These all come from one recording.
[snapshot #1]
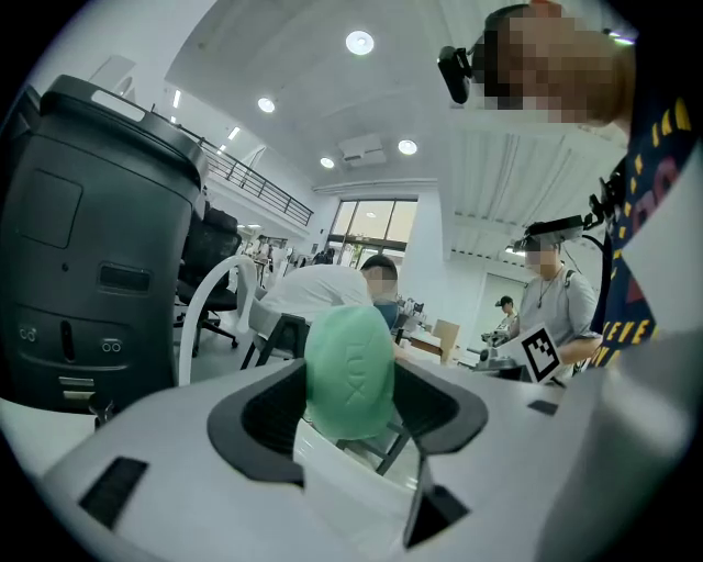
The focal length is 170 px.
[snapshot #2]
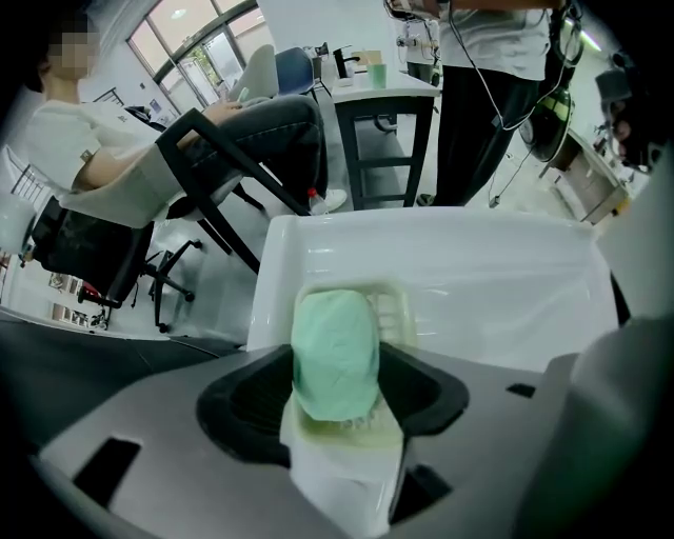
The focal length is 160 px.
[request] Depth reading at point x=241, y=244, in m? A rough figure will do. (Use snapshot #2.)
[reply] I'd estimate 0.4 metres.
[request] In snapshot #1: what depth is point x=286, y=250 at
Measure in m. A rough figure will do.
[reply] It's 6.0 metres away.
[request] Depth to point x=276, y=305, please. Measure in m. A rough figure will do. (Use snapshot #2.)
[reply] About 0.1 metres from the camera.
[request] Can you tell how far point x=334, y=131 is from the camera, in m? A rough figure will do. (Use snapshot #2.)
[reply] It's roughly 1.3 metres from the lens.
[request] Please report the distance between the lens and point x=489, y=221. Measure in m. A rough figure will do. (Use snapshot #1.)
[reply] Its depth is about 2.2 metres.
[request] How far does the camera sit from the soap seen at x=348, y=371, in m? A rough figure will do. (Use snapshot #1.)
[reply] Depth: 0.1 metres.
